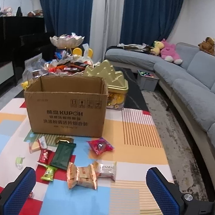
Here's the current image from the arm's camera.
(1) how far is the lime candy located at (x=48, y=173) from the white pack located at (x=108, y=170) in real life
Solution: 14.5 cm.
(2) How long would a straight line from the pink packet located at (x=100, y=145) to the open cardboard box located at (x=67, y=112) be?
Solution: 12.7 cm.
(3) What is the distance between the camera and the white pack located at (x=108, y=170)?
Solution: 31.2 cm.
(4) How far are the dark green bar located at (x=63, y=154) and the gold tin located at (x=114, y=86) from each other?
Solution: 31.6 cm.
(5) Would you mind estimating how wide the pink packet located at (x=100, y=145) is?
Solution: 3.9 cm.
